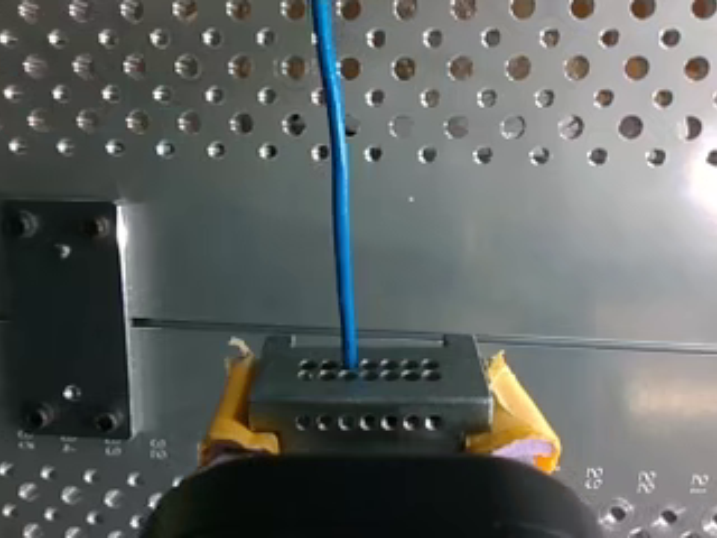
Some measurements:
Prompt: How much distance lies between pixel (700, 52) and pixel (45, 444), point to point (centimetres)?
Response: 29.8 centimeters

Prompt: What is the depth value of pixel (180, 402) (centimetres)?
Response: 28.0 centimeters

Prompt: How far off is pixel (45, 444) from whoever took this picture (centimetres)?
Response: 29.1 centimeters

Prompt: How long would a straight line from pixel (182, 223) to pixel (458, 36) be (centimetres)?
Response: 12.4 centimeters

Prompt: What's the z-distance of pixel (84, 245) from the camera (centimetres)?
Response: 26.7 centimeters

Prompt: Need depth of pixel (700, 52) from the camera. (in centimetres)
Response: 23.3 centimeters

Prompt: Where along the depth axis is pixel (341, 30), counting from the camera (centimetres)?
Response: 24.4 centimeters

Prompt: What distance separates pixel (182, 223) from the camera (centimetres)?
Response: 26.5 centimeters

